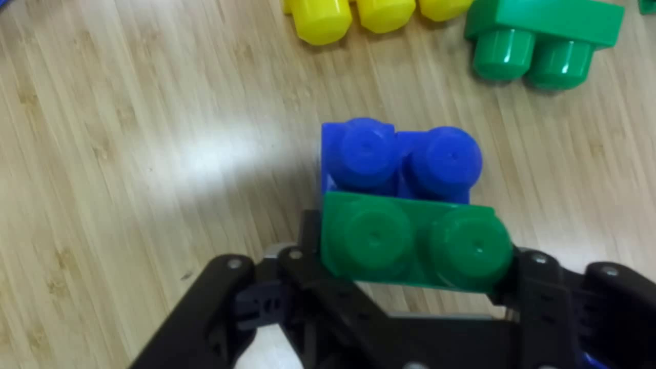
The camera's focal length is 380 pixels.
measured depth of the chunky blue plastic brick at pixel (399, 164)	15.1 cm
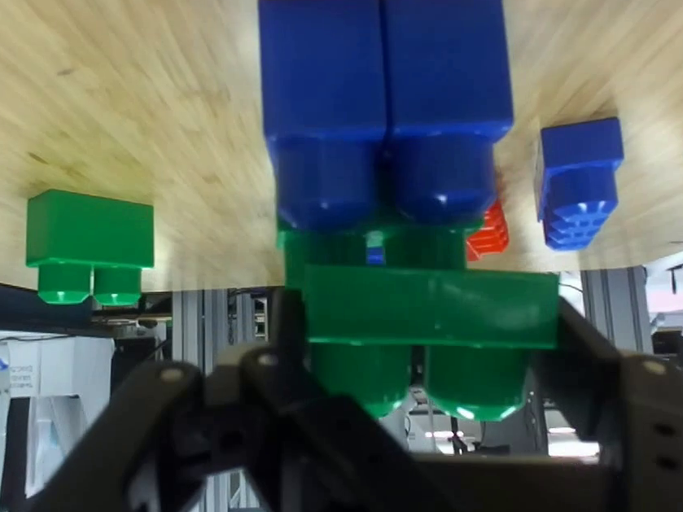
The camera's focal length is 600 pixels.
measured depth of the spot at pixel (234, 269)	63.0 cm
